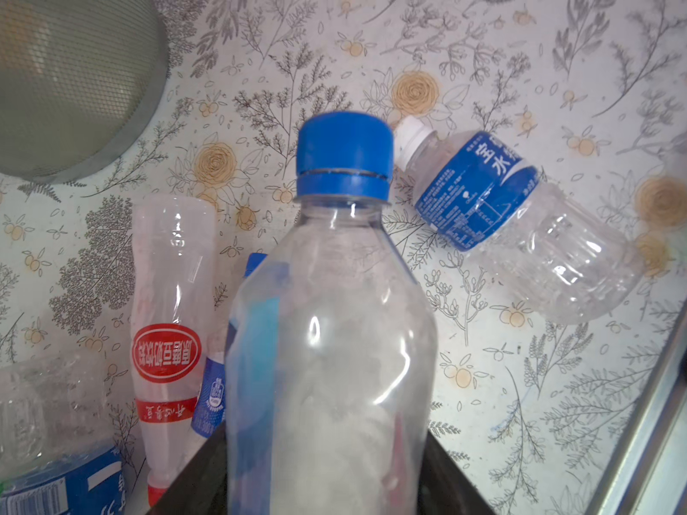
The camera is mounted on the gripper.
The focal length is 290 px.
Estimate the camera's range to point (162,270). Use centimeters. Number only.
18.4

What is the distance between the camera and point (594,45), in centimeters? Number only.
25.9

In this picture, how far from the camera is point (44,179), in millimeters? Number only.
242

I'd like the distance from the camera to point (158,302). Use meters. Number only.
0.180

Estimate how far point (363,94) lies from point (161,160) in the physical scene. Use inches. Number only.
7.5

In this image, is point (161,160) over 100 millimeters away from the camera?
Yes.

